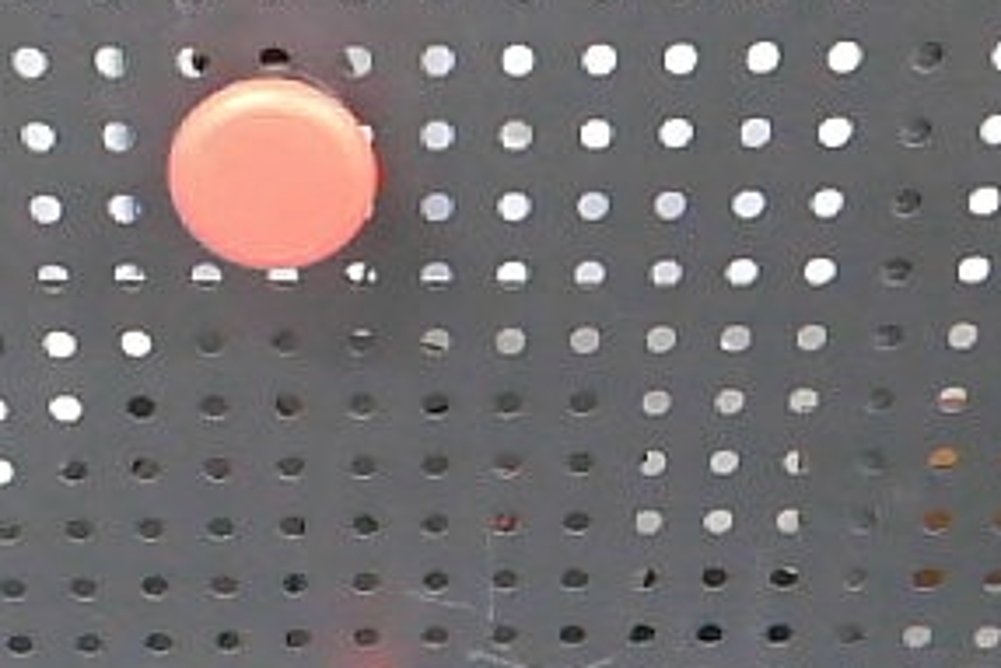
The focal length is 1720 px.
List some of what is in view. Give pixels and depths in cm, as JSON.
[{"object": "black perforated pegboard panel", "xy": [141, 264], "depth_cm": 35.3}]
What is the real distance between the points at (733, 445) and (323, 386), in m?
0.089
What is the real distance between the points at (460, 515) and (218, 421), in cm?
5.8
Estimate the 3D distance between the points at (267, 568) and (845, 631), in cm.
13.4
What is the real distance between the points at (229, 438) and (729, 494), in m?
0.111
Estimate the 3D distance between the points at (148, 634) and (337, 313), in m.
0.094
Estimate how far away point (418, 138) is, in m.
0.341
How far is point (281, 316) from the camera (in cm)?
36.0
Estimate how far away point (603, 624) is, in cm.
39.5
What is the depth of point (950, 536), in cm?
38.7
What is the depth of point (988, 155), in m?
0.344
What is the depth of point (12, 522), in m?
0.379
